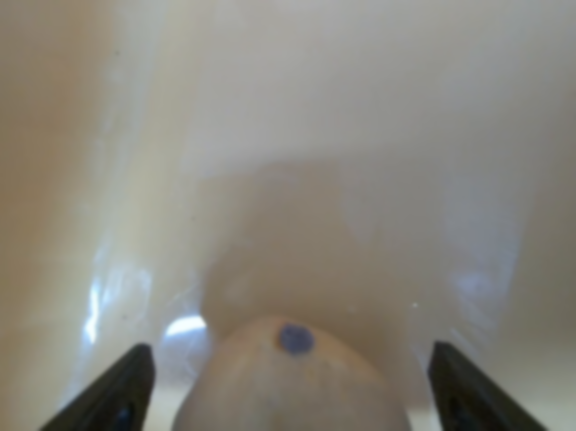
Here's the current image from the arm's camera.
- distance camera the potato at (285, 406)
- 79 mm
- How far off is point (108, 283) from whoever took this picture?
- 125 mm
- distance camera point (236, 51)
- 108 mm
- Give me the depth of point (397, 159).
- 111 mm
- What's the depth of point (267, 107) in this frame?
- 110 mm
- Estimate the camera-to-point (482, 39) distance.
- 104 mm
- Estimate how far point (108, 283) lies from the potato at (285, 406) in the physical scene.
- 88 mm
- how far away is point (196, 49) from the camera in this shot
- 108 mm
